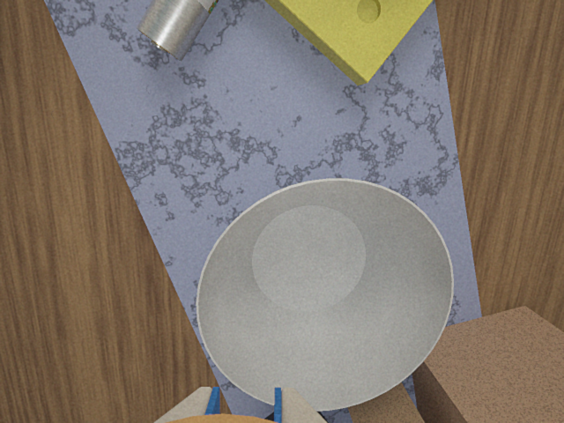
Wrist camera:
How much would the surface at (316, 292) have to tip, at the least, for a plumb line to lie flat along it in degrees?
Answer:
90
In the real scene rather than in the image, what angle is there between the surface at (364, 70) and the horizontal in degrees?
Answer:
1
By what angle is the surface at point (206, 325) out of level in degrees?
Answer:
76
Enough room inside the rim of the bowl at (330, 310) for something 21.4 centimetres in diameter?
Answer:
No
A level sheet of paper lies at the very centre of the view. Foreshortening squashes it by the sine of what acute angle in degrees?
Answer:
73
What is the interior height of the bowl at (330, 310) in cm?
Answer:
5.8
